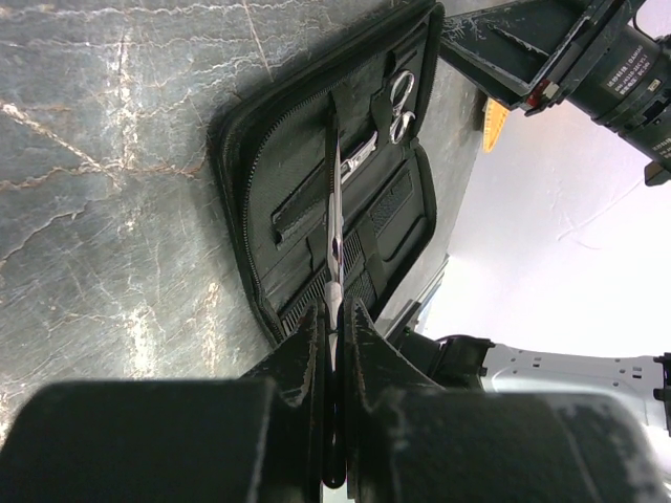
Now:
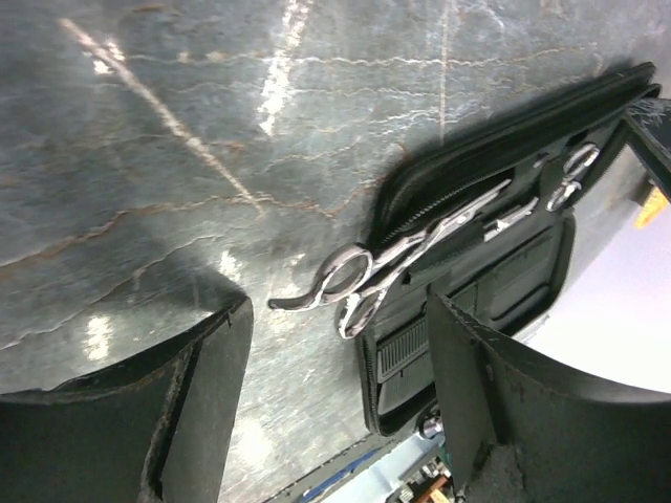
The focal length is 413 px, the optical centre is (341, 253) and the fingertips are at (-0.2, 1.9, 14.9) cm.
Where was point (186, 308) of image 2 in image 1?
[71, 299]
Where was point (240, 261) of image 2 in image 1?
[113, 237]
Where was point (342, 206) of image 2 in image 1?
[200, 164]
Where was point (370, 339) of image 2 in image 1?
[269, 309]
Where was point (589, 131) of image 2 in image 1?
[396, 57]
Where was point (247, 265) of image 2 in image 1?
[123, 241]
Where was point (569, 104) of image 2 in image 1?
[368, 32]
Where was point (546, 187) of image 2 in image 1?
[380, 119]
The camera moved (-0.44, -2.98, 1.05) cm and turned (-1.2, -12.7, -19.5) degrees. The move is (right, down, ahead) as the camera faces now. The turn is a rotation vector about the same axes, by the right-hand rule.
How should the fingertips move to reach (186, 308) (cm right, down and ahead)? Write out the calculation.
In image 1: (71, 299)
Lens distortion: small
With the camera's turn undone = (71, 299) rotated by (1.2, 12.7, 19.5) degrees = (187, 218)
Parallax in y = 218 − 308 = -90 px
Pixels from centre = 218 − 253 = -35 px
Depth = (focal length × move down − pixels from centre × move ahead) ÷ parallax = (413 × (-2.98) − (-35) × 1.05) ÷ (-90) = (-1230.74 − (-36.75)) ÷ (-90) = -1193.99 ÷ (-90) = 13.3 cm
Right of the camera = (x − centre x) × depth ÷ focal length = (186 − 341) × 13.3 ÷ 413 = -5.0 cm
Down from the camera = (y − centre y) × depth ÷ focal length = (308 − 253) × 13.3 ÷ 413 = 1.8 cm
Offset = (right, down, depth) − fingertips = (-5.0, 1.8, 13.3) − (-0.2, 1.9, 14.9) = (-4.8, -0.1, -1.6) cm
Between the fingers? maybe
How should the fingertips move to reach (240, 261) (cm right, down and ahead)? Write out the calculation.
In image 1: (113, 237)
Lens distortion: small
With the camera's turn undone = (113, 237) rotated by (1.2, 12.7, 19.5) degrees = (237, 176)
Parallax in y = 176 − 261 = -85 px
Pixels from centre = 176 − 253 = -77 px
Depth = (focal length × move down − pixels from centre × move ahead) ÷ parallax = (413 × (-2.98) − (-77) × 1.05) ÷ (-85) = (-1230.74 − (-80.85)) ÷ (-85) = -1149.89 ÷ (-85) = 13.5 cm
Right of the camera = (x − centre x) × depth ÷ focal length = (240 − 341) × 13.5 ÷ 413 = -3.3 cm
Down from the camera = (y − centre y) × depth ÷ focal length = (261 − 253) × 13.5 ÷ 413 = 0.3 cm
Offset = (right, down, depth) − fingertips = (-3.3, 0.3, 13.5) − (-0.2, 1.9, 14.9) = (-3.1, -1.6, -1.4) cm
Between the fingers? no
